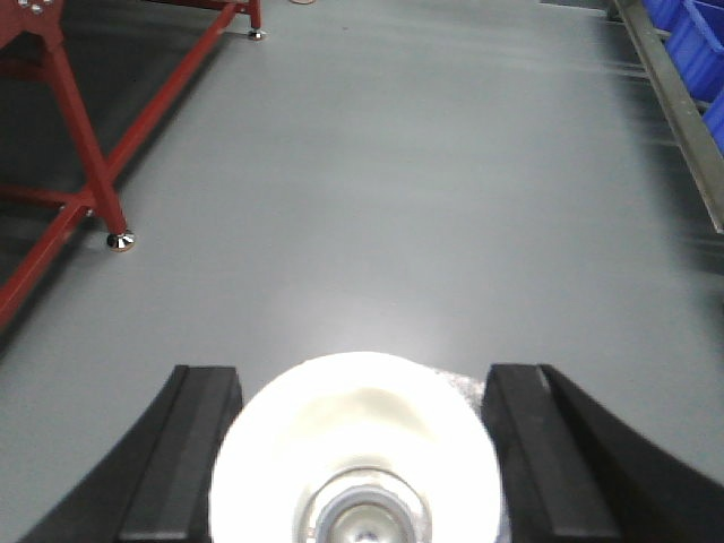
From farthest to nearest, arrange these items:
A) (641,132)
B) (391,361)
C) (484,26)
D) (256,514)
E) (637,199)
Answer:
(484,26)
(641,132)
(637,199)
(391,361)
(256,514)

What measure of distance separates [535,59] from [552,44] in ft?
0.596

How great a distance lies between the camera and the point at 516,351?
1451 mm

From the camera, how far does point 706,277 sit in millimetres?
1654

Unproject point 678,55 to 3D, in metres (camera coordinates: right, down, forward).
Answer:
(0.993, -0.618, 1.773)

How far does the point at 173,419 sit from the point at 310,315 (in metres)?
1.387

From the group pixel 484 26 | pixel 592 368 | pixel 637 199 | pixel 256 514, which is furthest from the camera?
pixel 484 26

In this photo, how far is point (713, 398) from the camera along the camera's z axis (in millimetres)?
1388

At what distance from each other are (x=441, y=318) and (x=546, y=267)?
0.382 meters

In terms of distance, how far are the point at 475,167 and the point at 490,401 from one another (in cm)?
187.1

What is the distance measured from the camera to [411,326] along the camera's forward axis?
1483 millimetres

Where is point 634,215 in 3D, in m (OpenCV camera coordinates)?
(0.877, -0.120, 1.816)

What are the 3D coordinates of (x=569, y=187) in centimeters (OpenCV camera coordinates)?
(70.0, -22.1, 189.4)

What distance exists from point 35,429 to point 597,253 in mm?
1548

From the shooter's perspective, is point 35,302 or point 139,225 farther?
point 139,225

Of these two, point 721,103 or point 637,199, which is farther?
point 637,199

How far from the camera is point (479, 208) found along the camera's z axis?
70.92 inches

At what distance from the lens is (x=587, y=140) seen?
207.6 centimetres

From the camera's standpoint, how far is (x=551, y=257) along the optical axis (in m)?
1.676

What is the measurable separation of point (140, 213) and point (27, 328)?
0.455m

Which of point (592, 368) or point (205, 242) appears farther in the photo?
point (205, 242)

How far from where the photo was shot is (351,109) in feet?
6.986

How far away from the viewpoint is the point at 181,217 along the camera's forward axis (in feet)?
5.579
